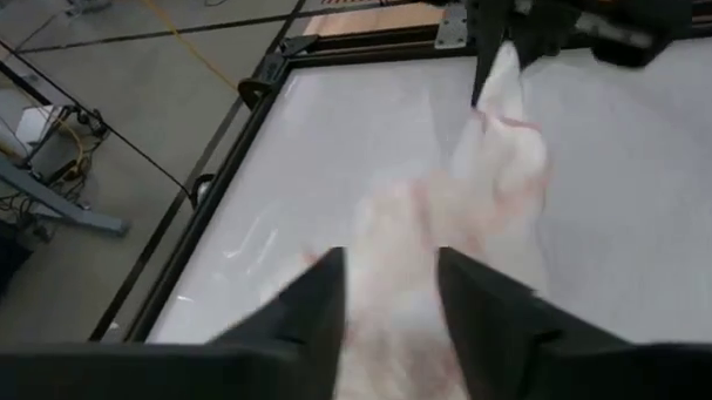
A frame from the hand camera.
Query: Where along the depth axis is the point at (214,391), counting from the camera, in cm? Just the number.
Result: 3.6
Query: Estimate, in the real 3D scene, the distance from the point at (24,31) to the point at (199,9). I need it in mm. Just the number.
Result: 1872
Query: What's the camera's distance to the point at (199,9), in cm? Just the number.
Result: 350.1
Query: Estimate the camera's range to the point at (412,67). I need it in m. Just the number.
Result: 0.647
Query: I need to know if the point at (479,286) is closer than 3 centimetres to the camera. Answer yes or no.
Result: No.
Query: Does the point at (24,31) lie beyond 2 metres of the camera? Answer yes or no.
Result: Yes.
